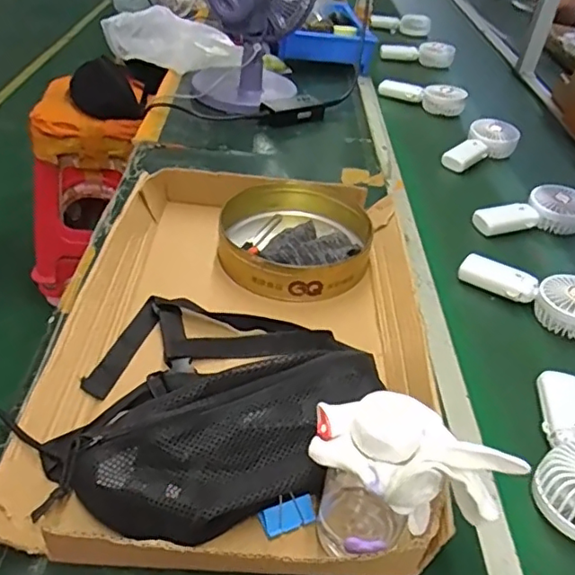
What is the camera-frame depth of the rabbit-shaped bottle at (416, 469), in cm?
40.8
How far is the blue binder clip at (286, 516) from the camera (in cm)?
45.8
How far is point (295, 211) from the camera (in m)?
0.707
